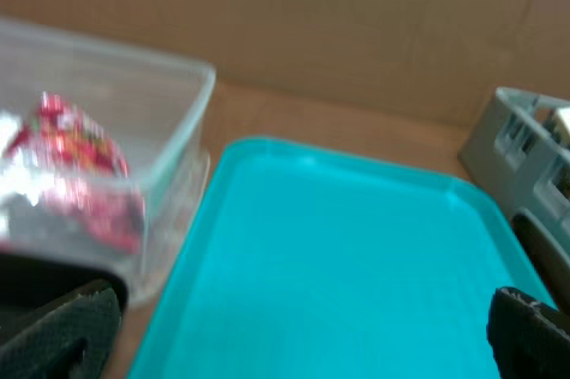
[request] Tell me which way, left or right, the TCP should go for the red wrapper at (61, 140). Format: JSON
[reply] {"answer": "left"}
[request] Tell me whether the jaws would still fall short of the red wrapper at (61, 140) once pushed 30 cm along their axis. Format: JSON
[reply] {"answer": false}
